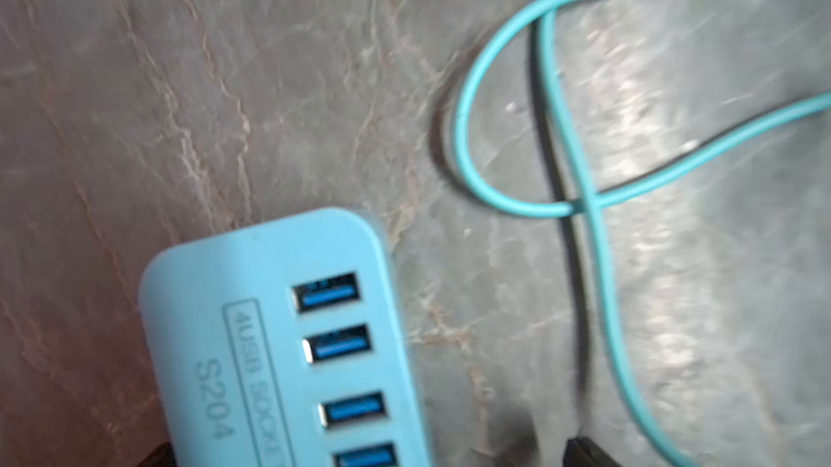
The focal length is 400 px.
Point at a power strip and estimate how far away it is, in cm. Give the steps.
Location: (277, 343)
Endpoints: (173, 448), (416, 395)
Span in the image = sqrt((416 - 173)^2 + (448 - 395)^2) = 249 px
True span ≈ 4.9 cm
Distance from the camera = focal length * true span / span in the image = 400 * 4.9 / 249 = 7.9 cm
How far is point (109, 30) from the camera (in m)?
0.107
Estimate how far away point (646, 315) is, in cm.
10.3
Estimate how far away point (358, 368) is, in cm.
7.7
